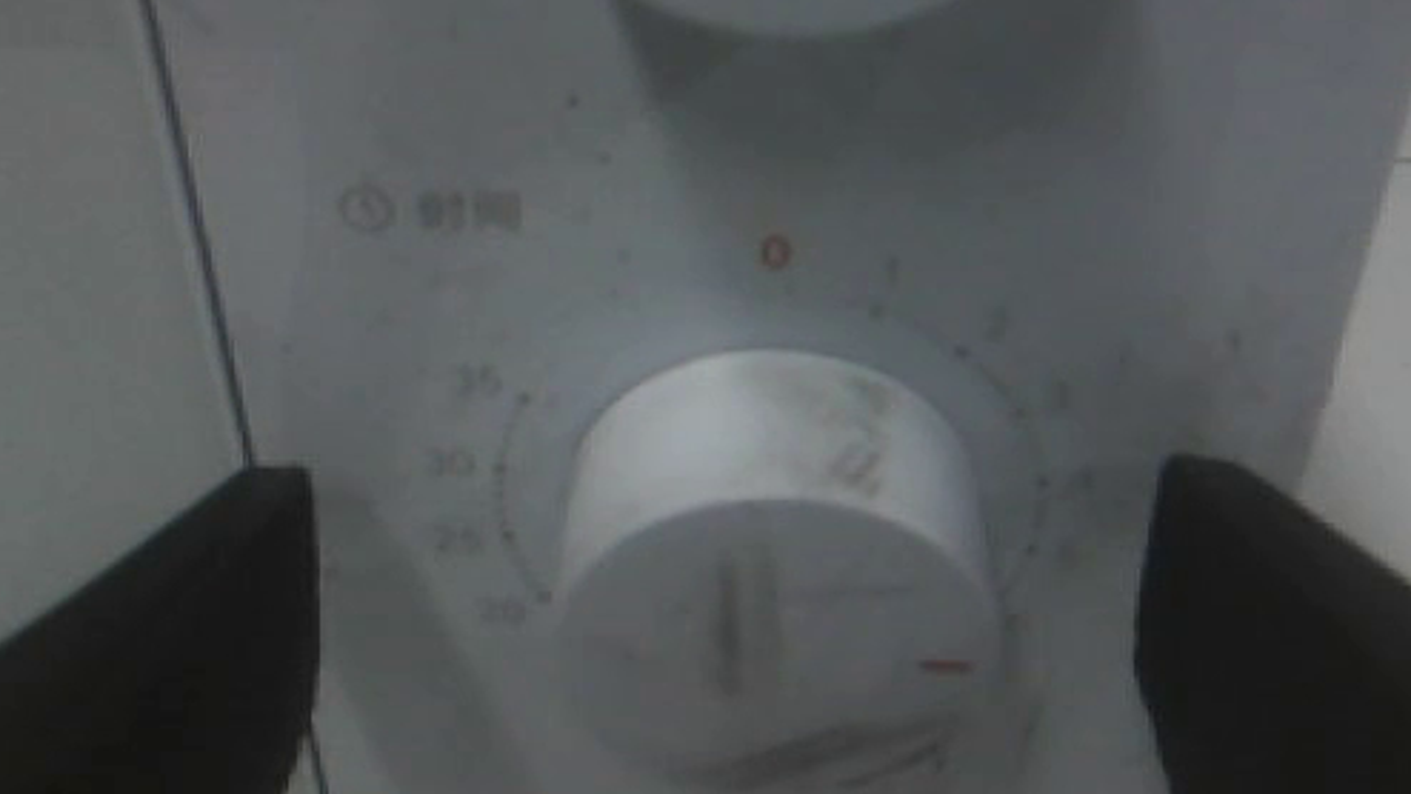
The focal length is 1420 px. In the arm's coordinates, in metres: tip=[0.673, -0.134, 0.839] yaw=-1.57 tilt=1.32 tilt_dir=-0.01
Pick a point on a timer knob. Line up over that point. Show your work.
Timer knob: pixel (775, 581)
Spot straight below the gripper: (732, 564)
Error right in the image ≈ 0.003 m
Error up in the image ≈ -0.007 m
Image right, in the arm's axes = (cos(yaw), sin(yaw)) = (cos(-1.57), sin(-1.57)) = (0.001, -1.000)
Image up, in the arm's axes = (-sin(yaw), cos(yaw)) = (1.000, 0.001)
Move = error right × image right + error up × image up = 0.003 × (0.001, -1.000) + (-0.007) × (1.000, 0.001) = (-0.007, -0.003) m
Goal = tip + move = (0.673, -0.134) + (-0.007, -0.003) = (0.666, -0.137) m
Distance to move = √((-0.007)² + (-0.003)²) = 0.008 m
Lined up already (within 0.02 m)? 0.008 < 0.02, so yes
